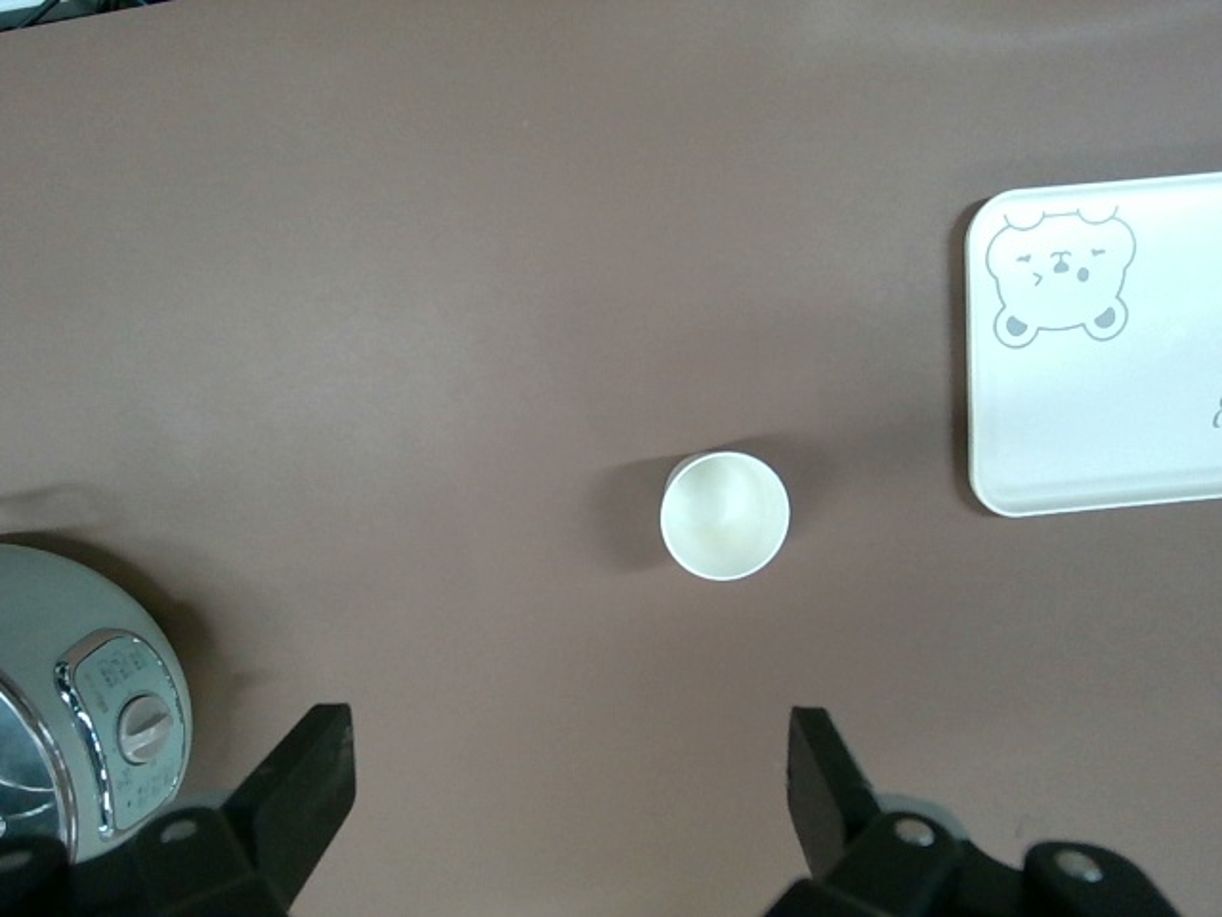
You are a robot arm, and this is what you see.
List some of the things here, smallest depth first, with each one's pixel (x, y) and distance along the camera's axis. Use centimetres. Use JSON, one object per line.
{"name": "light green air fryer", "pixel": [96, 703], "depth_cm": 42.9}
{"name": "white rectangular tray", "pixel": [1095, 312], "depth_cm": 50.7}
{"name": "white cup", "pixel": [724, 514], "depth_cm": 52.2}

